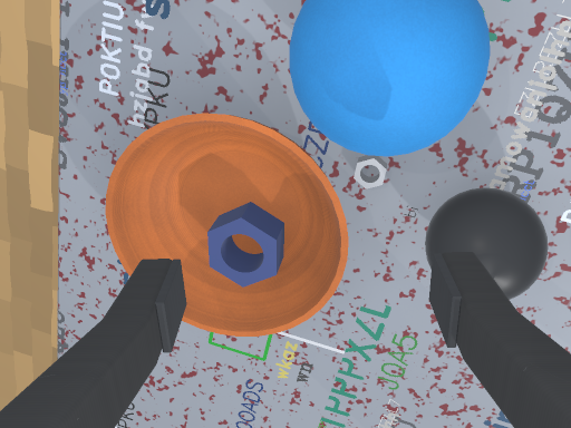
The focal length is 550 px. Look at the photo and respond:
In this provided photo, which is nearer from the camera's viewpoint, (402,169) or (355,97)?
(355,97)

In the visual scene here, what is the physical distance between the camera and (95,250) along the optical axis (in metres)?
0.29

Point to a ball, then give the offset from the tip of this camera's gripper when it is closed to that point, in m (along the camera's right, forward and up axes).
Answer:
[388,69], offset (0.024, 0.003, 0.060)

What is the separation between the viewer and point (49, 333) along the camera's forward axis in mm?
1276

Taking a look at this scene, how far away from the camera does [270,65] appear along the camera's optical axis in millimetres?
231

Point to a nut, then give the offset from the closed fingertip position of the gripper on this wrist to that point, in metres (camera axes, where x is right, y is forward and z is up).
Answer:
(367, 180), offset (0.030, 0.087, 0.033)

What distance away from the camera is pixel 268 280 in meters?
0.27

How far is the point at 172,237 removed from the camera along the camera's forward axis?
0.884 feet

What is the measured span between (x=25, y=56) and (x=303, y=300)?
3.006ft

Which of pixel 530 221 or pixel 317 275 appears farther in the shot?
pixel 317 275

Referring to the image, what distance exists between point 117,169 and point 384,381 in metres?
0.18

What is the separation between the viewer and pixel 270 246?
244mm

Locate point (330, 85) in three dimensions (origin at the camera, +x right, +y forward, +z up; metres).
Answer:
(0.014, 0.166, 0.039)

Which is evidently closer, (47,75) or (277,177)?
(277,177)

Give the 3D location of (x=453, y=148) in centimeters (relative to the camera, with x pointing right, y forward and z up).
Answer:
(7.1, 23.1, 2.7)

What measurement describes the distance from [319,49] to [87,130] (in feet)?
0.47

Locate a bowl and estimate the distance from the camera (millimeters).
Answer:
[215, 182], 257 millimeters

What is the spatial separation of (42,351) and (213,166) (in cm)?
124.0

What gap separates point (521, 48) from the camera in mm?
208

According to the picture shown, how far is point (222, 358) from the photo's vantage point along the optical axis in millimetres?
312
